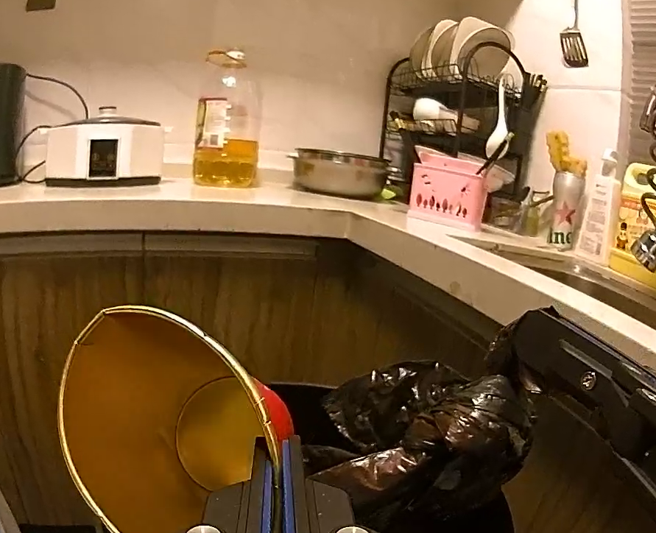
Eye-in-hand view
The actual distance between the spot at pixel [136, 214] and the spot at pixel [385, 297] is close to 39.8 centimeters.
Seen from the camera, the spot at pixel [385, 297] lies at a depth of 68.1 centimeters.
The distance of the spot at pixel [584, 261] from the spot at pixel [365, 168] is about 56.0 centimeters.
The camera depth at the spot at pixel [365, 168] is 110.2 centimeters.
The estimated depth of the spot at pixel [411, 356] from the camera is 60.0 centimeters.
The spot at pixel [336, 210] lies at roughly 74.6 centimeters from the camera.
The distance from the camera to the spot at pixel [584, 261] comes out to 82.4 centimeters.
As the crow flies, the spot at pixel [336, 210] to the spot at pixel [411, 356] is 27.8 centimeters.
